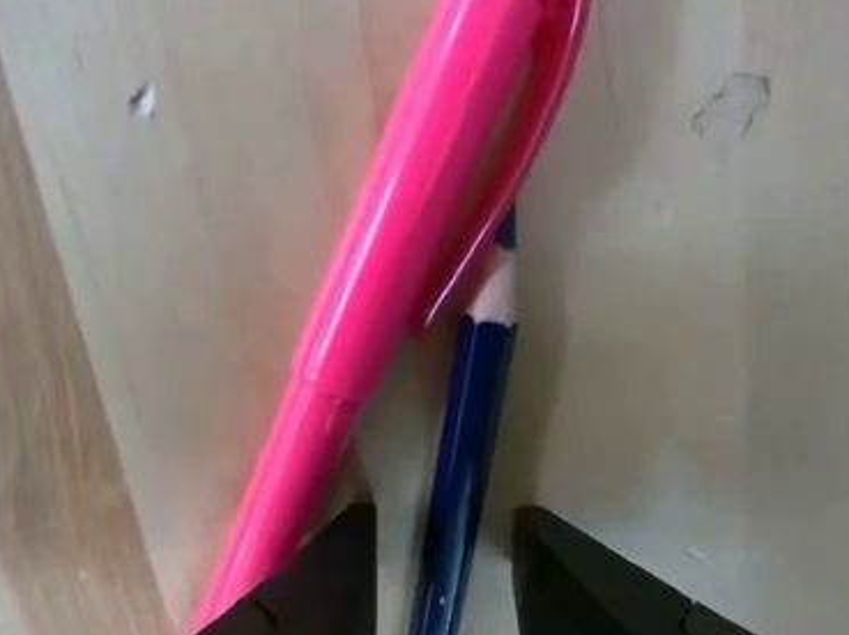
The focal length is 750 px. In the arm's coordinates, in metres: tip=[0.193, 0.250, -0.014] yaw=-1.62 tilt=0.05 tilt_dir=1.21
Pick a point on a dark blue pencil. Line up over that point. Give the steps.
Dark blue pencil: at (452, 511)
Spot straight below the gripper: (458, 544)
Gap right in the image ≈ -0.001 m
Gap up in the image ≈ 0.008 m
Image right, in the arm's axes = (cos(yaw), sin(yaw)) = (cos(-1.62), sin(-1.62)) = (-0.049, -0.999)
Image up, in the arm's axes = (-sin(yaw), cos(yaw)) = (0.999, -0.049)
Move = gap right * image right + gap up * image up = -0.001 * (-0.049, -0.999) + 0.008 * (0.999, -0.049) = (0.008, 0.001) m
New position = tip + move = (0.193, 0.250) + (0.008, 0.001) = (0.201, 0.251) m
Distance to move = sqrt(0.008^2 + 0.001^2) = 0.008 m
Lined up before the move (within 0.02 m)? 0.008 < 0.02, so yes
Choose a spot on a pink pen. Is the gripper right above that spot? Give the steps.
Pink pen: at (389, 270)
Spot straight below the gripper: (458, 544)
Gap right in the image ≈ -0.010 m
Gap up in the image ≈ 0.041 m
Image right, in the arm's axes = (cos(yaw), sin(yaw)) = (cos(-1.62), sin(-1.62)) = (-0.049, -0.999)
Image up, in the arm's axes = (-sin(yaw), cos(yaw)) = (0.999, -0.049)
Move = gap right * image right + gap up * image up = -0.010 * (-0.049, -0.999) + 0.041 * (0.999, -0.049) = (0.041, 0.008) m
New position = tip + move = (0.193, 0.250) + (0.041, 0.008) = (0.234, 0.258) m
Distance to move = sqrt(0.041^2 + 0.008^2) = 0.042 m
Lined up (within 0.02 m)? 0.042 >= 0.02, so no
